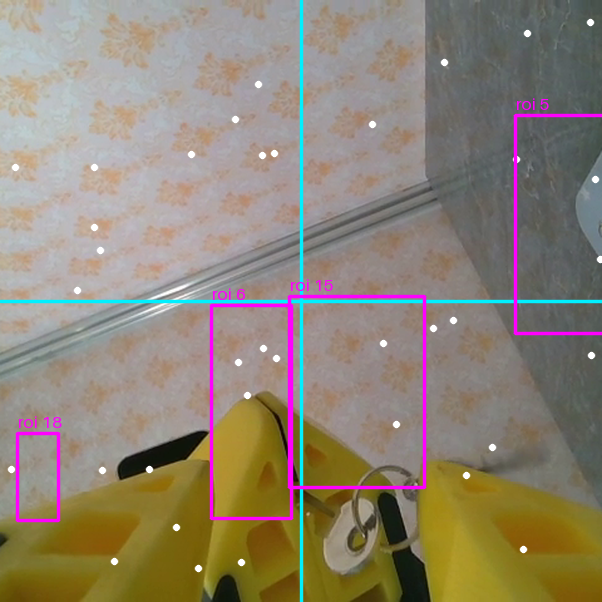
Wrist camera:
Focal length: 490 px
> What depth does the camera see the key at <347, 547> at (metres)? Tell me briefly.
0.111 meters, roughly.
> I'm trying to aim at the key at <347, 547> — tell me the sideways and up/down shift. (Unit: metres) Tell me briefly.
It needs 0.007 meters right and 0.027 meters down.
